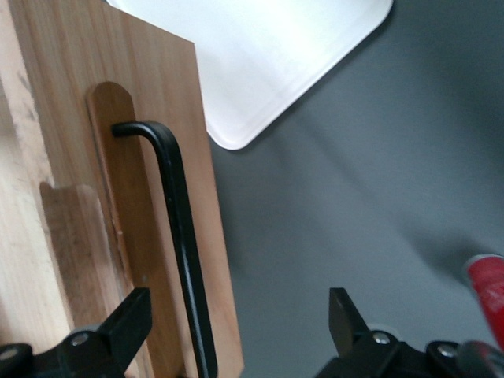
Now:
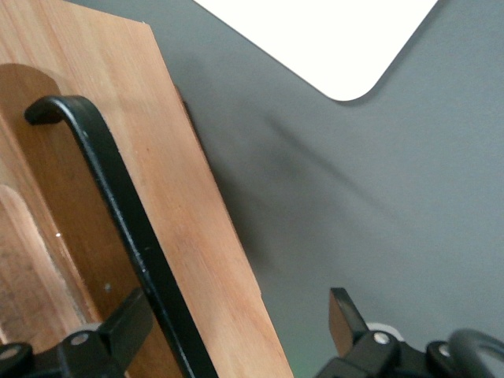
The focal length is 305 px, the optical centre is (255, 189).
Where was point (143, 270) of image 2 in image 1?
moved
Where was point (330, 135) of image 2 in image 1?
[213, 170]
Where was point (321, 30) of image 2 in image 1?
[220, 90]
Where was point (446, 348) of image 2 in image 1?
on the gripper
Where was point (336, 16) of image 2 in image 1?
[232, 84]
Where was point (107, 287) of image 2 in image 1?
moved
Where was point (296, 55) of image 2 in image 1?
hidden
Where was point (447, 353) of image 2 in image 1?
on the gripper
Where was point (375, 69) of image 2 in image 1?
[251, 132]
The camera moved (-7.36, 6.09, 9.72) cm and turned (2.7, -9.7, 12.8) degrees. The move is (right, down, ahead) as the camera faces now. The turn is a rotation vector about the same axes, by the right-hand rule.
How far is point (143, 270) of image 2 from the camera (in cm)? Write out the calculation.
Match in image 1: it moved, so can't triangulate
Depth ~ 12.6 cm
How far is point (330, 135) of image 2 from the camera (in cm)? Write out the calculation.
Match in image 1: (213, 170)
Lens distortion: small
Without the rotation = (213, 170) rotated by (-2.7, 9.7, -12.8) degrees = (263, 188)
Parallax in x = 263 - 330 = -67 px
Pixels from centre = 263 - 255 = 8 px
Depth = (focal length * move right - pixels from centre * move ahead) / parallax = (305 * (-7.36) - 8 * 9.72) / (-67) = (-2244.8 - 77.76) / (-67) = -2322.56 / (-67) = 34.7 cm
